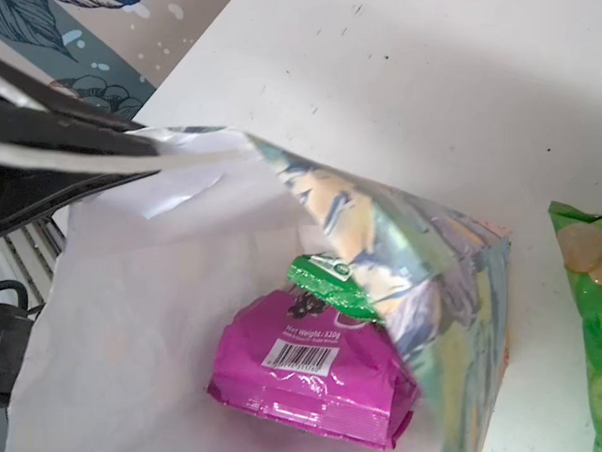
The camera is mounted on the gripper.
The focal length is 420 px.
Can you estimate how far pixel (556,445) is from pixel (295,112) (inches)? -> 17.7 in
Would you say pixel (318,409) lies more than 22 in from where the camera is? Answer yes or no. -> no
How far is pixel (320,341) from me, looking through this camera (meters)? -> 0.292 m
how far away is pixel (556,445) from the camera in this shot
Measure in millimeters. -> 302 mm
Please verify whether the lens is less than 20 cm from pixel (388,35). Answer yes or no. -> no
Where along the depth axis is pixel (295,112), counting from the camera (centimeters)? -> 56.8 cm
